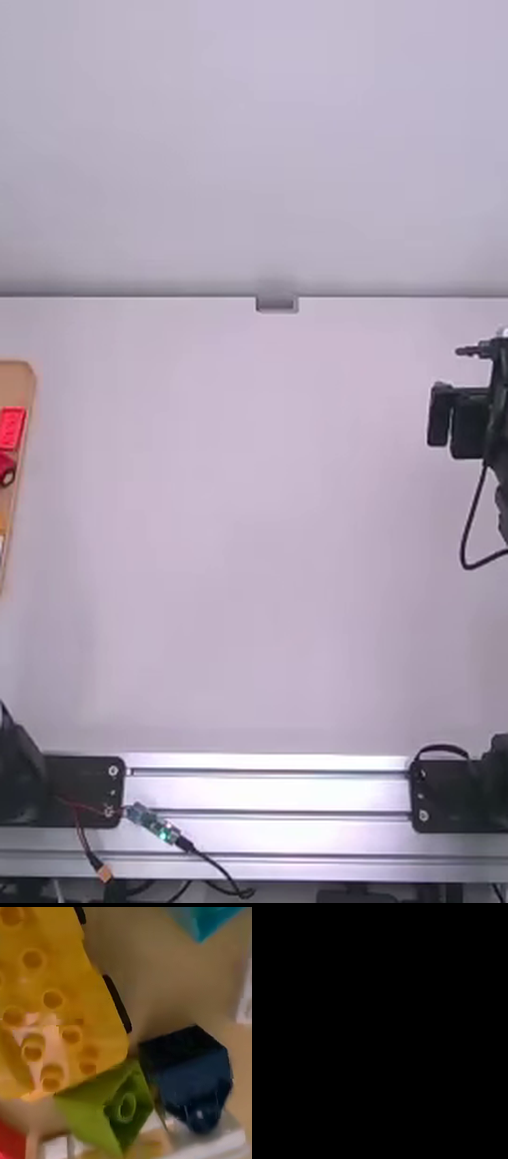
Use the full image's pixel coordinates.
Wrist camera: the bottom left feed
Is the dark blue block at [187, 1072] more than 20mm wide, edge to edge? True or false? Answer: True.
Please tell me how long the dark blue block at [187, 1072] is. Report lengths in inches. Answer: My estimate is 2.0in.
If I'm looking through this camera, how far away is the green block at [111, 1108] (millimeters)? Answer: 147mm from the camera.
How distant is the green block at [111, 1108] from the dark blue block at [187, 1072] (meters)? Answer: Looks like 0.037m.
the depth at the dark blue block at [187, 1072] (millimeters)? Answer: Depth: 140mm.
